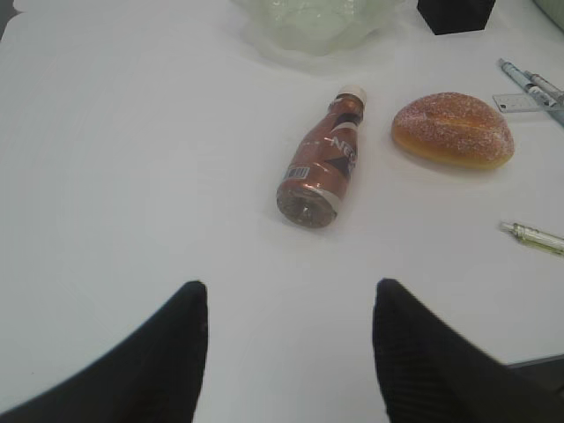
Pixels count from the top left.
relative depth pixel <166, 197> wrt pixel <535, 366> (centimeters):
9
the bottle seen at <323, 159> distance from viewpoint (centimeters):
38
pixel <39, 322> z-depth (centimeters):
35
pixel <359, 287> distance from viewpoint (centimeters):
37
